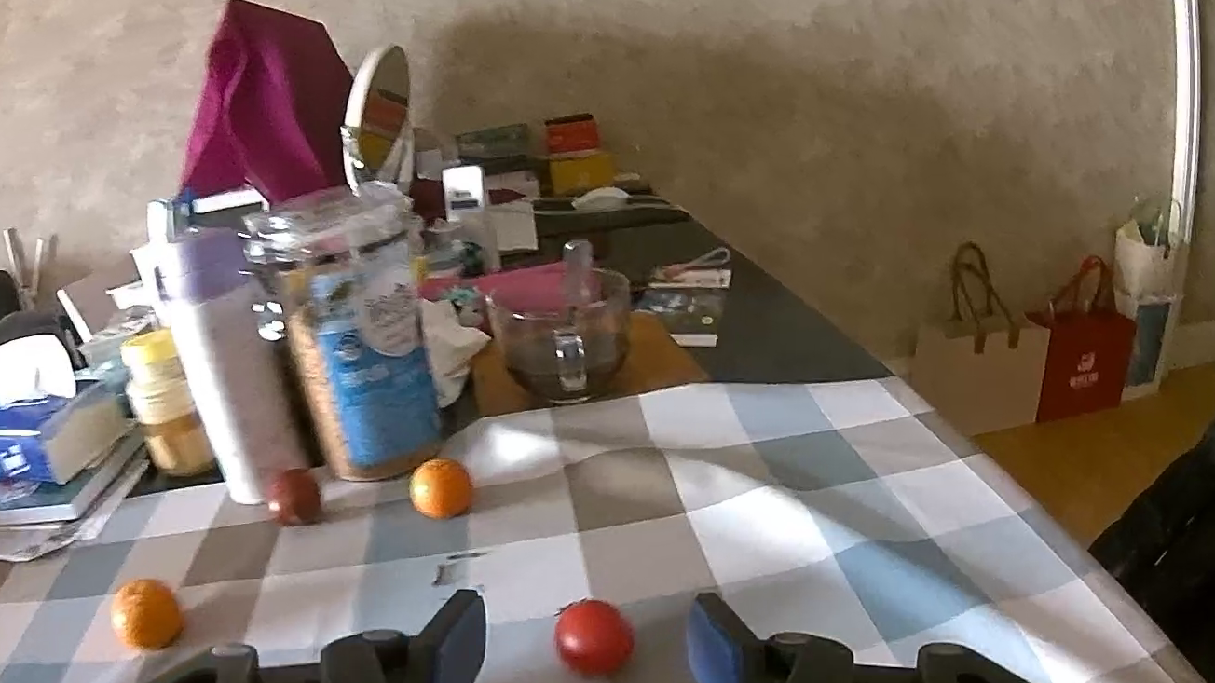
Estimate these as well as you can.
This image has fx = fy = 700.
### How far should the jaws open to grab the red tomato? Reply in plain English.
About 3.6 centimeters, judging by the image.

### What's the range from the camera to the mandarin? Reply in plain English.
It's 32.0 centimeters away.

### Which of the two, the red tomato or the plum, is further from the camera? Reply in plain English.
The farther one is the plum.

